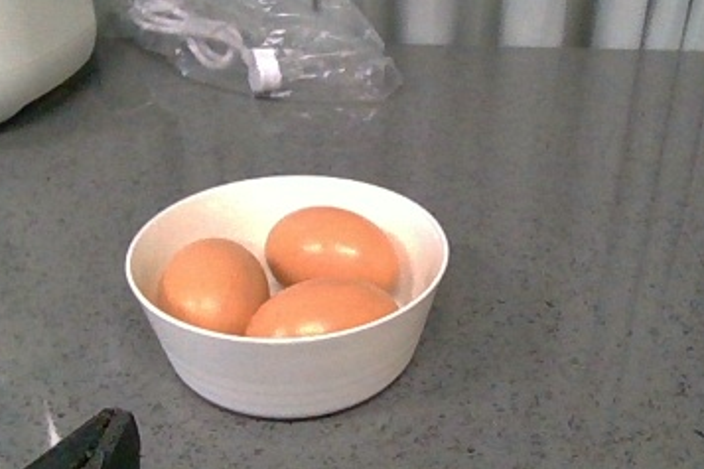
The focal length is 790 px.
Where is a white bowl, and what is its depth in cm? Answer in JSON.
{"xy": [314, 377], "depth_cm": 26.0}
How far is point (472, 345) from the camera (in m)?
0.32
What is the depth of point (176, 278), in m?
0.29
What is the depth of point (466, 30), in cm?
72.3
